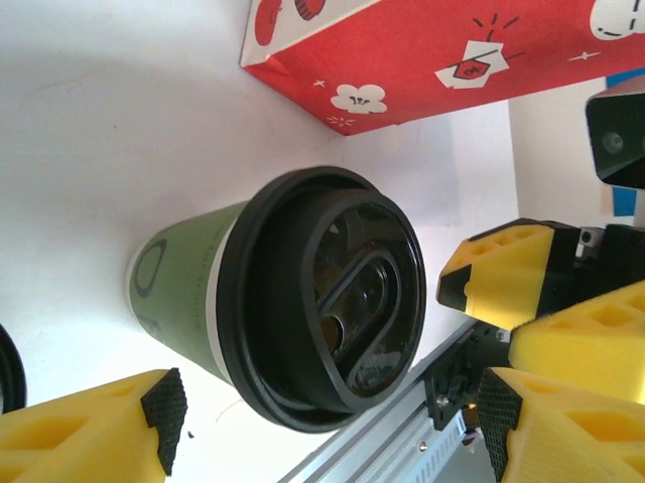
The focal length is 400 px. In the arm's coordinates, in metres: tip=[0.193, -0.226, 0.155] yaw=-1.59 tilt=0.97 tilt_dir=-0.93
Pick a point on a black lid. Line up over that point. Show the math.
Black lid: at (320, 287)
Where the gripper would land: (259, 371)
Error right in the picture ≈ 0.015 m
Error up in the picture ≈ 0.023 m
Picture right, in the arm's axes = (cos(yaw), sin(yaw)) = (cos(-1.59), sin(-1.59)) = (-0.019, -1.000)
Picture up, in the arm's axes = (-sin(yaw), cos(yaw)) = (1.000, -0.019)
Move = error right × picture right + error up × picture up = 0.015 × (-0.019, -1.000) + 0.023 × (1.000, -0.019) = (0.023, -0.015) m
Target = tip + move = (0.193, -0.226) + (0.023, -0.015) = (0.216, -0.241) m
Distance to move = √(0.023² + (-0.015)²) = 0.027 m
Lined up before the move (within 0.02 m)? 0.027 ≥ 0.02, so no
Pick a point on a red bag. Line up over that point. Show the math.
Red bag: at (368, 64)
Where the gripper would land: (259, 371)
Error right in the picture ≈ 0.102 m
Error up in the picture ≈ 0.143 m
Picture right, in the arm's axes = (cos(yaw), sin(yaw)) = (cos(-1.59), sin(-1.59)) = (-0.019, -1.000)
Picture up, in the arm's axes = (-sin(yaw), cos(yaw)) = (1.000, -0.019)
Move = error right × picture right + error up × picture up = 0.102 × (-0.019, -1.000) + 0.143 × (1.000, -0.019) = (0.141, -0.105) m
Target = tip + move = (0.193, -0.226) + (0.141, -0.105) = (0.334, -0.331) m
Distance to move = √(0.141² + (-0.105)²) = 0.176 m
Lined up before the move (within 0.02 m)? 0.176 ≥ 0.02, so no
